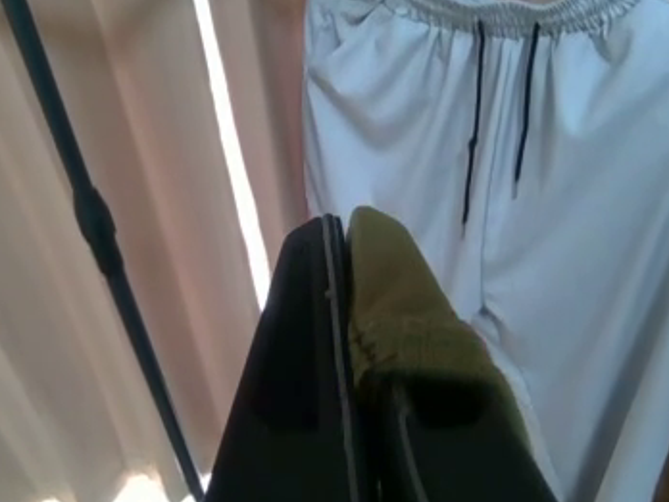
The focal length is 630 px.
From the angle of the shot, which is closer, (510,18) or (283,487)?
(283,487)

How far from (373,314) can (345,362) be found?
1.1 centimetres

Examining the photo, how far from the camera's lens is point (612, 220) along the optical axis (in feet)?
1.937

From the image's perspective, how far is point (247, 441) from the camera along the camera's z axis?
8.2cm

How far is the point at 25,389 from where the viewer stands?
94.4 cm

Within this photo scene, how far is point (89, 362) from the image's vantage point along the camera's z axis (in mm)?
1030

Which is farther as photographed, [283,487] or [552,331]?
[552,331]

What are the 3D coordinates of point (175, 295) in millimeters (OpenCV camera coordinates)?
(-255, 70, 988)

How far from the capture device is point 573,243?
63.7 centimetres

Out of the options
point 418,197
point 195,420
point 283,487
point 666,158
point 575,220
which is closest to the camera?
point 283,487

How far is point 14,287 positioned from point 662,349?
31.57 inches

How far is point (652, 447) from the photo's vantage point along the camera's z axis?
671 mm

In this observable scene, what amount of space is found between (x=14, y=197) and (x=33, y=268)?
11.6 centimetres

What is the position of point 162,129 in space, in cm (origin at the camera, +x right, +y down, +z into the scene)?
(-21.9, -15.3, 78.7)

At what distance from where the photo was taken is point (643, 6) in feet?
1.620

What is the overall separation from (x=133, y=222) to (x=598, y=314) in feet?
1.966

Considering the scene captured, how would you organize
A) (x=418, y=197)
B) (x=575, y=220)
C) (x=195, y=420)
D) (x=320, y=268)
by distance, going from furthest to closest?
1. (x=195, y=420)
2. (x=418, y=197)
3. (x=575, y=220)
4. (x=320, y=268)

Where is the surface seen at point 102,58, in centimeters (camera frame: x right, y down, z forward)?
(-27.7, -22.9, 73.7)

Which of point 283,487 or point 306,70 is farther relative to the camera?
point 306,70

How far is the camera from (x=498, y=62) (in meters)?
0.580

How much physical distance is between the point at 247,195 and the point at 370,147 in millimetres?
188

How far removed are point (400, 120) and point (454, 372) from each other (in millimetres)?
617

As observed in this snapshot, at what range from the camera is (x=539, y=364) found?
0.779m
